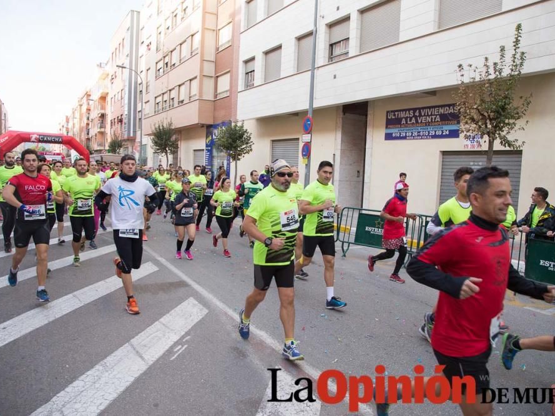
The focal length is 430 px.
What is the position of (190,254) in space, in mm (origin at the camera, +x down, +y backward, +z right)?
(963, -9008, -1820)

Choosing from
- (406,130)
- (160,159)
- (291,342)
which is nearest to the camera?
(291,342)

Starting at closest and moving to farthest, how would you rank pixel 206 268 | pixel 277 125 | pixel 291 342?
1. pixel 291 342
2. pixel 206 268
3. pixel 277 125

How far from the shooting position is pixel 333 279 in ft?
19.2

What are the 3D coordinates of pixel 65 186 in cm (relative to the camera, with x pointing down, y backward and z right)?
(-41, -844, -410)

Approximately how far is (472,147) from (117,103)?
58420 mm

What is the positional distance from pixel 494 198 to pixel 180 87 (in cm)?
3330

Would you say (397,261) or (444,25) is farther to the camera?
(444,25)

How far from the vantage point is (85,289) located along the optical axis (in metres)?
6.59

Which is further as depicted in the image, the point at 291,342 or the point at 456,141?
the point at 456,141

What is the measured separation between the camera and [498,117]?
30.4 feet

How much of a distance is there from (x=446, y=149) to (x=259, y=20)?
13.8 metres

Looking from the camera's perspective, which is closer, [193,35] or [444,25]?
[444,25]

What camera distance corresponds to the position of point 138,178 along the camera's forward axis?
577 centimetres

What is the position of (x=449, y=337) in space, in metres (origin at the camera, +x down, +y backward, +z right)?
(0.76, -2.49, 1.00)

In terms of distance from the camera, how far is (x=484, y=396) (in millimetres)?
2406

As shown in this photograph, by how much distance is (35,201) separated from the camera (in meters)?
6.02

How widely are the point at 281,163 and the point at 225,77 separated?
25571mm

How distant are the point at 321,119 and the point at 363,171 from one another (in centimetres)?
302

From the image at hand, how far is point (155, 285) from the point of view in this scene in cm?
692

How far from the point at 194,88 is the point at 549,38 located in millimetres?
24310

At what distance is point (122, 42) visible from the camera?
193 feet

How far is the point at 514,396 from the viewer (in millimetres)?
3589
